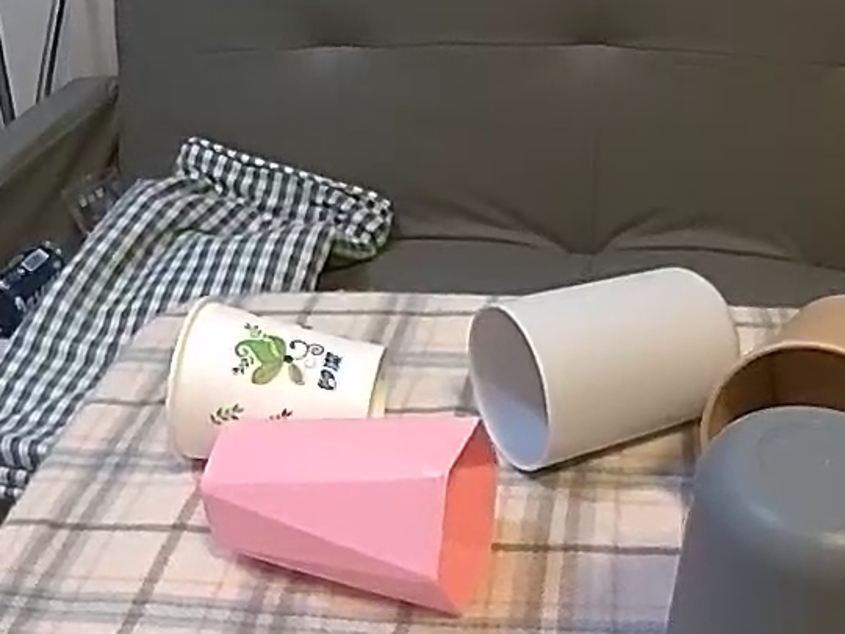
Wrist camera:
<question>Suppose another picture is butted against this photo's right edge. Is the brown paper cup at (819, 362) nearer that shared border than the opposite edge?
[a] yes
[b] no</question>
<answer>[a] yes</answer>
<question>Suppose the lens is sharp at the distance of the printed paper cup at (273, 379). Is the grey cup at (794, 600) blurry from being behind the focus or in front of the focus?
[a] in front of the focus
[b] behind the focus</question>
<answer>[a] in front of the focus</answer>
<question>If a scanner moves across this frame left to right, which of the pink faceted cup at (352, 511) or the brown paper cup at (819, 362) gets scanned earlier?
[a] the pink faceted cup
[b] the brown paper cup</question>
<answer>[a] the pink faceted cup</answer>
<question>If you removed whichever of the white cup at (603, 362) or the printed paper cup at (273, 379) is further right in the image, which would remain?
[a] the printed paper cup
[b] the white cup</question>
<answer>[a] the printed paper cup</answer>
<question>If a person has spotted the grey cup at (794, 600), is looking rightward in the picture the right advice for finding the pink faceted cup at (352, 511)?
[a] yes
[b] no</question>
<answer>[b] no</answer>
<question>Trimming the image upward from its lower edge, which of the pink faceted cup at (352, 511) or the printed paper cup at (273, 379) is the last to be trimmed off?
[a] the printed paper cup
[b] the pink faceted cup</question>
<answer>[a] the printed paper cup</answer>
